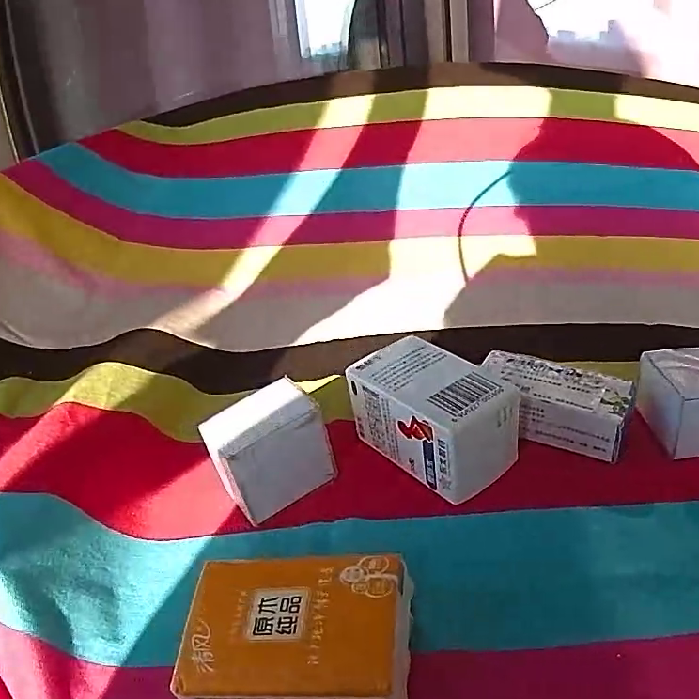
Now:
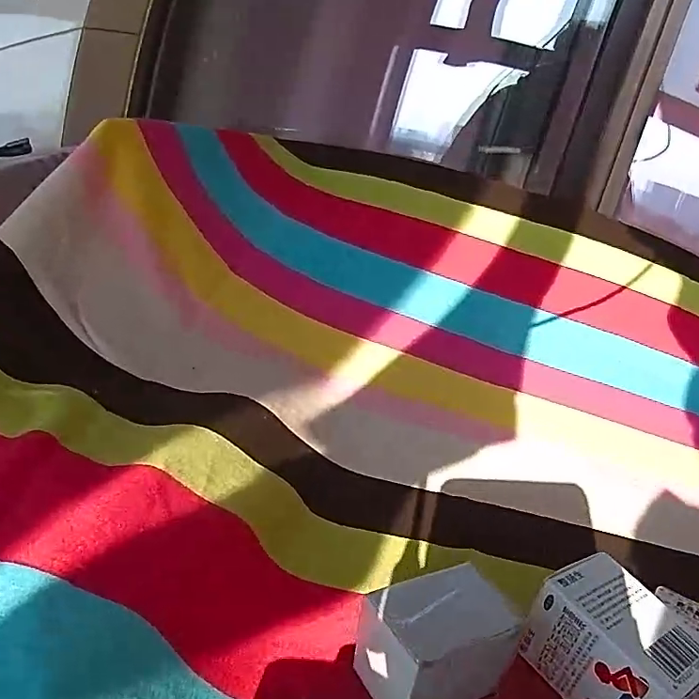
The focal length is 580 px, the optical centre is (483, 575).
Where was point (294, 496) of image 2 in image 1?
[184, 385]
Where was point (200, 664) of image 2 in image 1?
[109, 520]
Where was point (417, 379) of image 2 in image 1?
[296, 261]
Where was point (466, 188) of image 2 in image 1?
[320, 88]
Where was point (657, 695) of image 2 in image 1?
[439, 432]
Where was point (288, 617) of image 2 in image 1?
[179, 471]
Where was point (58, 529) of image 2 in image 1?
[3, 464]
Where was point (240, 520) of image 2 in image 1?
[134, 414]
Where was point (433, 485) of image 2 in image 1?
[309, 338]
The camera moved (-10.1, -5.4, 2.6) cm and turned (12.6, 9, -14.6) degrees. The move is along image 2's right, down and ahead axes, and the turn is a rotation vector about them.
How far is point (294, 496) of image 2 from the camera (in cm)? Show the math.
Same point in image 1: (184, 385)
Lens distortion: too large to triangulate
Estimated depth ≈ 25.1 cm
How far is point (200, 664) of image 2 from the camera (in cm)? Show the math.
Same point in image 1: (109, 520)
Lens distortion: too large to triangulate
Estimated depth ≈ 17.1 cm
